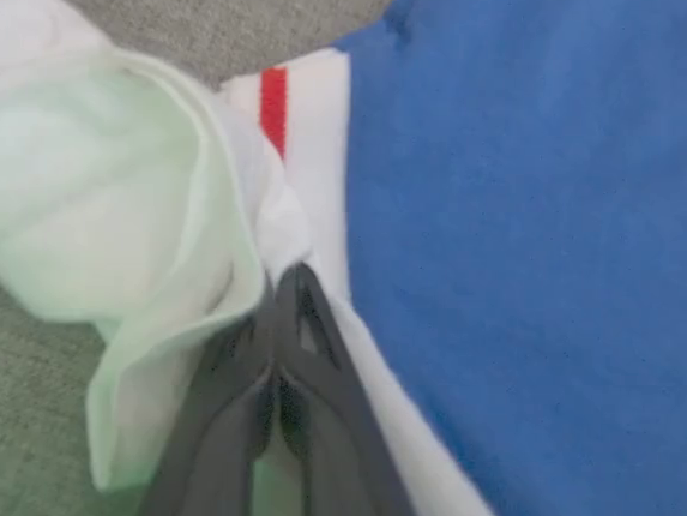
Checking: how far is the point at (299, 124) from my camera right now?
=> I'd say 0.104m.
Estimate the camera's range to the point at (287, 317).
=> About 0.089m.
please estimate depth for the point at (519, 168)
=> Depth: 0.119m.
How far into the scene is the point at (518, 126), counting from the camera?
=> I'd estimate 0.120m.
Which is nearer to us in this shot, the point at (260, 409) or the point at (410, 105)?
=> The point at (260, 409) sits closer.
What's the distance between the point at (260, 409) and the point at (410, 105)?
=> Roughly 0.064m.
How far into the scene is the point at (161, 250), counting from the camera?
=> 0.086m, roughly.
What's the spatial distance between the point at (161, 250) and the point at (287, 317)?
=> They're about 0.022m apart.
